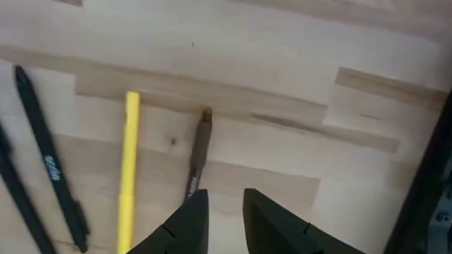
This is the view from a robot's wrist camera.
Sideways, where's the yellow pencil @ x=133, y=96 compared to the fingertips? Answer: Roughly 2.4 in to the left.
I need the approach-axis distance from the fingertips to the yellow pencil @ x=133, y=96. Answer: Roughly 4.0 in.
